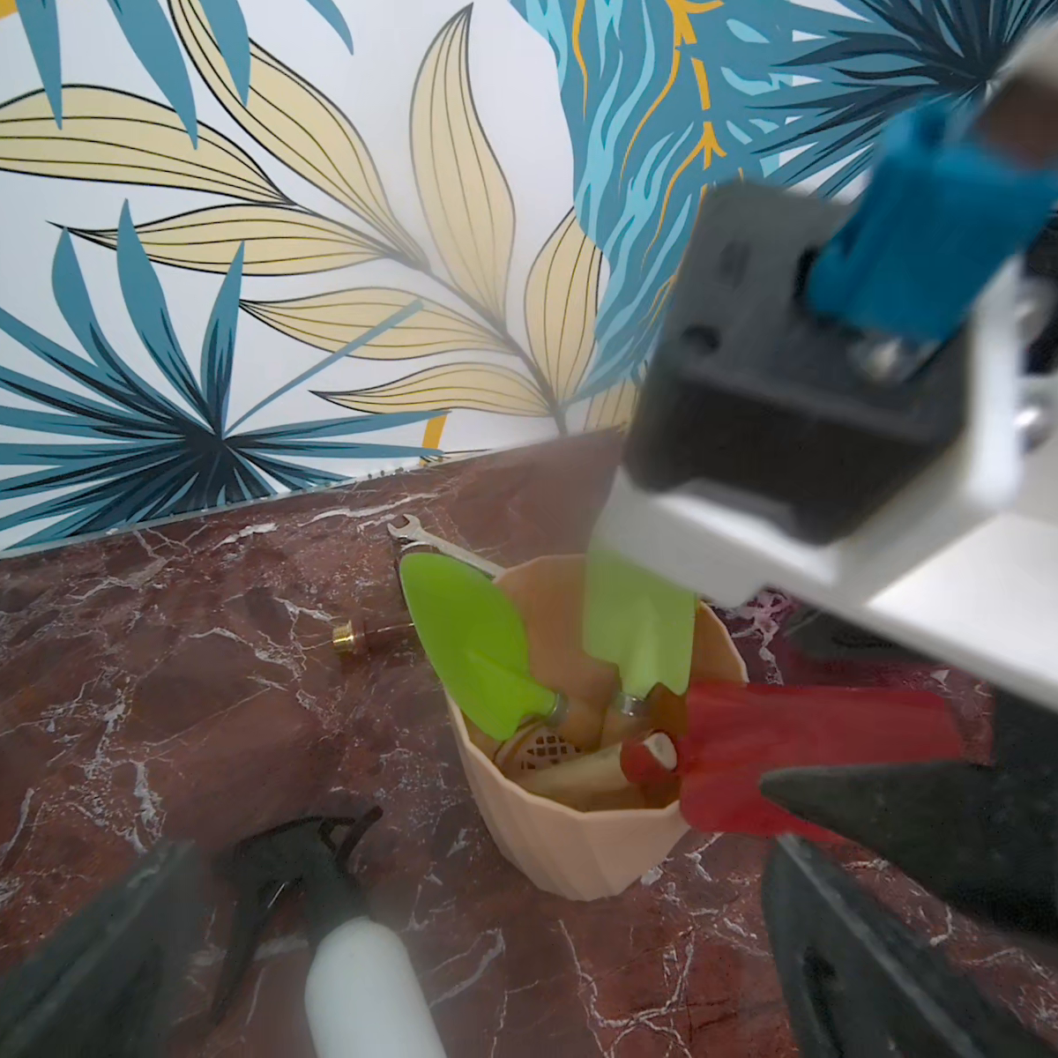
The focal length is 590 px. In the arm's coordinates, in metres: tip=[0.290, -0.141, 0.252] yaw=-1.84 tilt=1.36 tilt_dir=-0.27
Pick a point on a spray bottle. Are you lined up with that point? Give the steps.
Spray bottle: pixel (364, 990)
Where the gripper would land if lowered vertically: below the picture
Error right in the picture ≈ -0.049 m
Error up in the picture ≈ 0.037 m
Picture right, in the arm's axes = (cos(yaw), sin(yaw)) = (cos(-1.84), sin(-1.84)) = (-0.266, -0.964)
Picture up, in the arm's axes = (-sin(yaw), cos(yaw)) = (0.964, -0.266)
Move = error right · picture right + error up · picture up = -0.049 · (-0.266, -0.964) + 0.037 · (0.964, -0.266) = (0.049, 0.037) m
New position = tip + move = (0.290, -0.141) + (0.049, 0.037) = (0.339, -0.104) m
Distance to move = √(0.049² + 0.037²) = 0.061 m
Lined up (within 0.02 m)? 0.061 ≥ 0.02, so no
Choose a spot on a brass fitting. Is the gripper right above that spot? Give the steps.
Brass fitting: pixel (347, 637)
Where the gripper would land if lowered vertically: below the picture
Error right in the picture ≈ -0.093 m
Error up in the picture ≈ 0.240 m
Picture right, in the arm's axes = (cos(yaw), sin(yaw)) = (cos(-1.84), sin(-1.84)) = (-0.266, -0.964)
Picture up, in the arm's axes = (-sin(yaw), cos(yaw)) = (0.964, -0.266)
Move = error right · picture right + error up · picture up = -0.093 · (-0.266, -0.964) + 0.240 · (0.964, -0.266) = (0.256, 0.026) m
New position = tip + move = (0.290, -0.141) + (0.256, 0.026) = (0.546, -0.115) m
Distance to move = √(0.256² + 0.026²) = 0.257 m
Lined up (within 0.02 m)? 0.257 ≥ 0.02, so no
